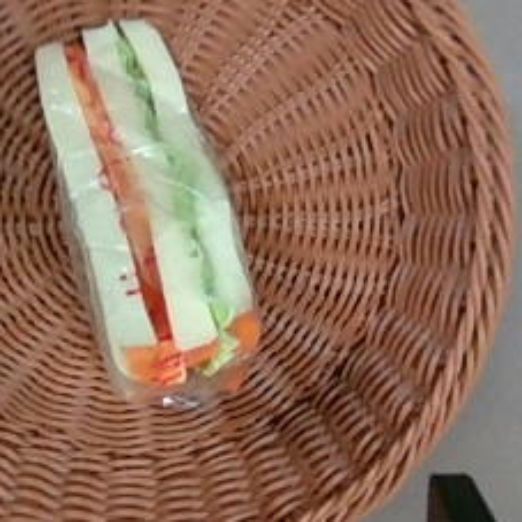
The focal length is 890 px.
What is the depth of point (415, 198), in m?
0.36
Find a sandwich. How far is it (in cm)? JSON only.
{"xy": [148, 208], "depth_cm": 27.7}
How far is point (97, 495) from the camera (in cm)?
37.0
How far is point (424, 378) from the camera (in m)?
0.34
